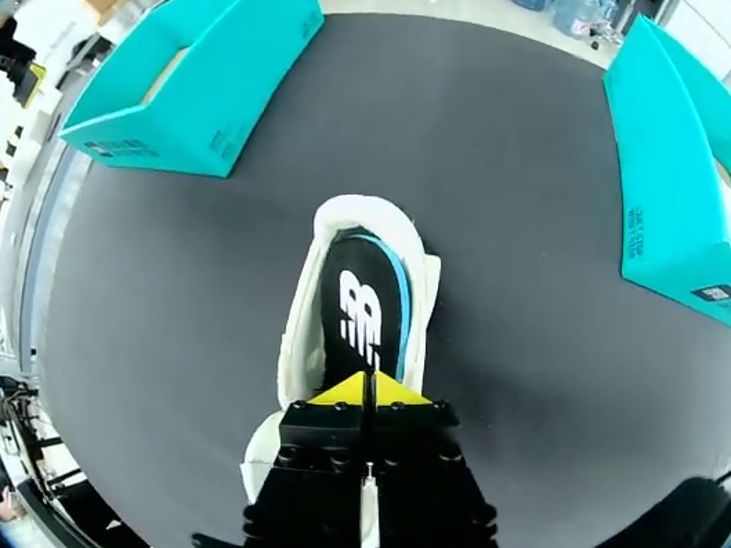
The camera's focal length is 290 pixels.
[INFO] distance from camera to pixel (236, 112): 25.4 centimeters
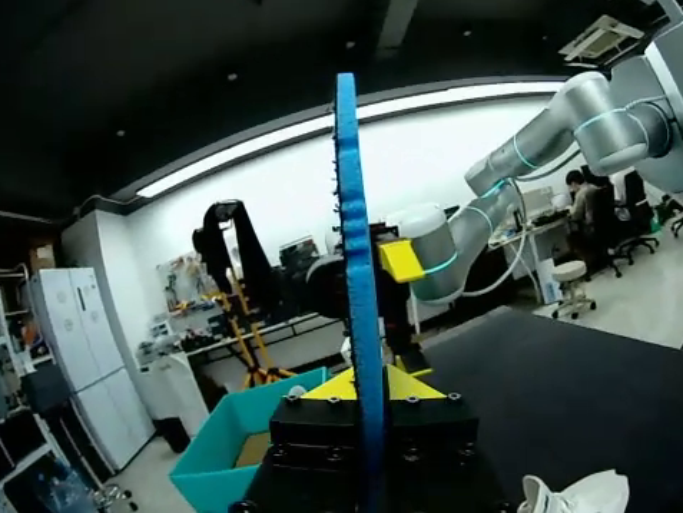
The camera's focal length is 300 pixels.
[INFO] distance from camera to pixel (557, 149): 43.0 centimeters
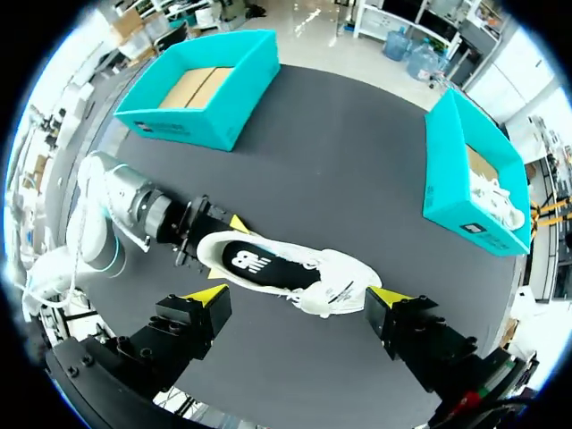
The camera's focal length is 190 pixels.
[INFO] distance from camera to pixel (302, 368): 29.6 centimeters
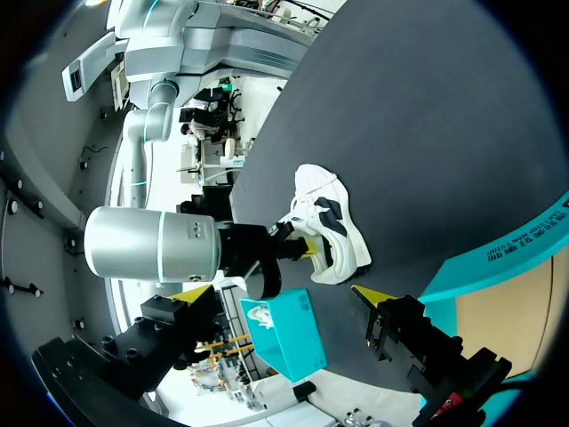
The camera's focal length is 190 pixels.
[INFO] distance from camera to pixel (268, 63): 64.5 centimeters
